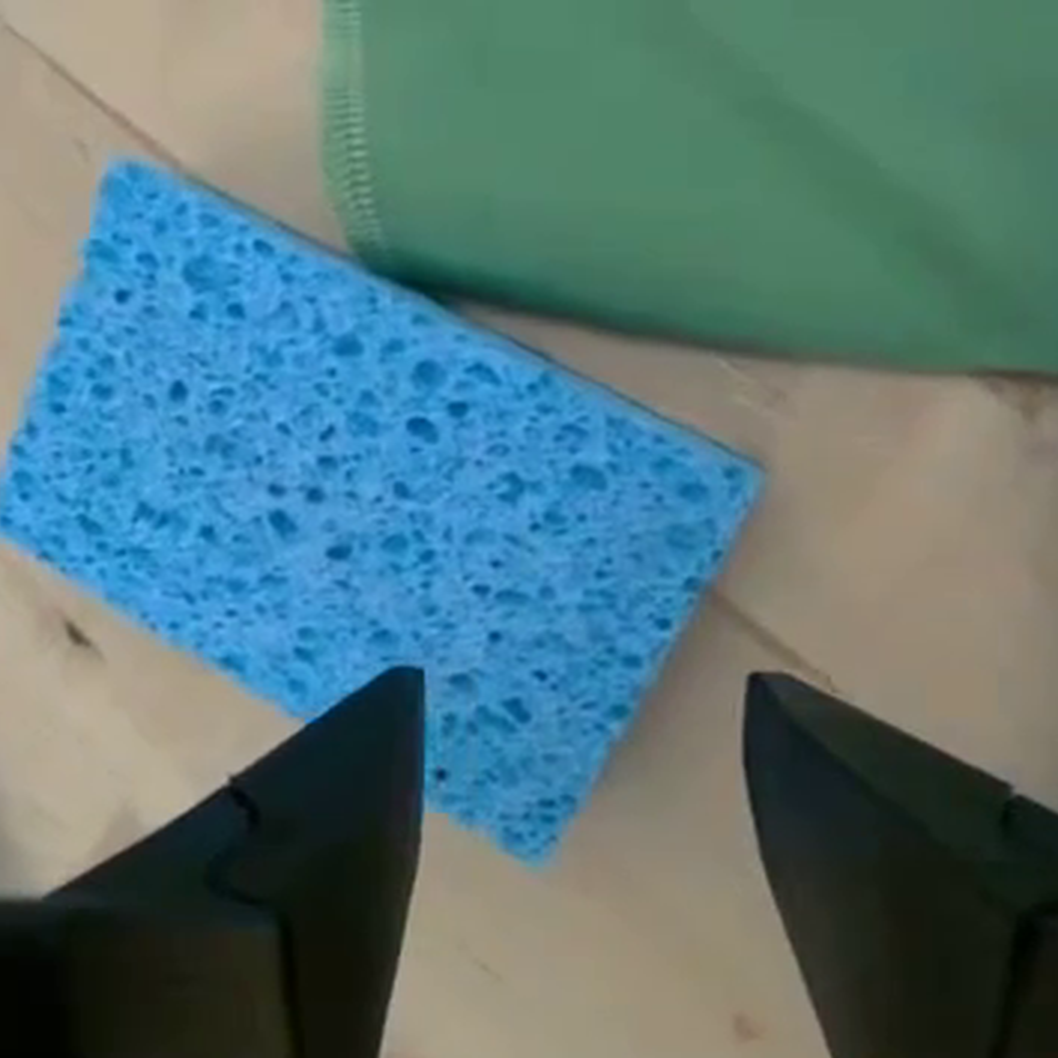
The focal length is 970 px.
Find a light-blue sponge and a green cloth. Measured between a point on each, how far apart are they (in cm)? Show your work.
Light-blue sponge: at (372, 500), depth ~ 13.6 cm
Green cloth: at (796, 150), depth ~ 12.9 cm
Difference in the image plane ~ 7.4 cm
Depth difference = 13.6 - 12.9 = 0.7 cm
Distance = sqrt(difference in the image plane**2 + depth difference**2) = sqrt(7.4**2 + 0.7**2) = 7.4 cm
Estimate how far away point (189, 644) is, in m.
0.146
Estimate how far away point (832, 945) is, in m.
0.084
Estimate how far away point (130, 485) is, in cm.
14.5
